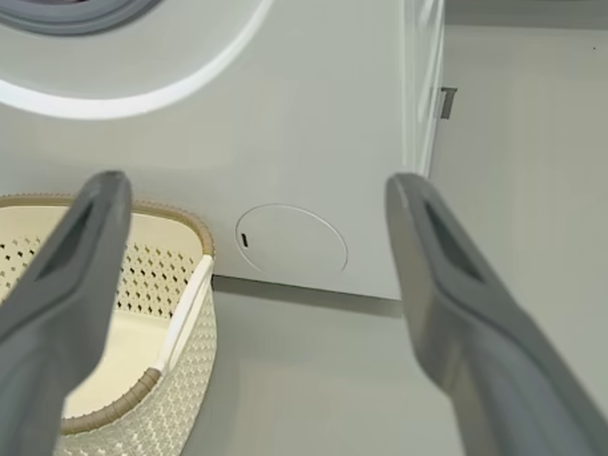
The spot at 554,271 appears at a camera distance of 0.627 metres.
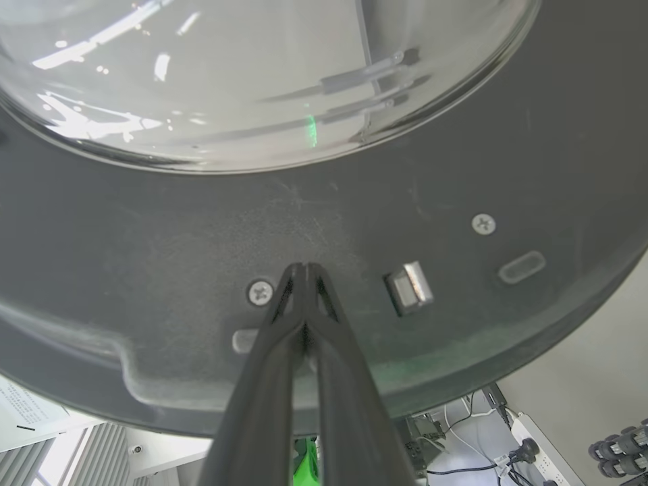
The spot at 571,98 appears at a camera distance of 0.155 metres.
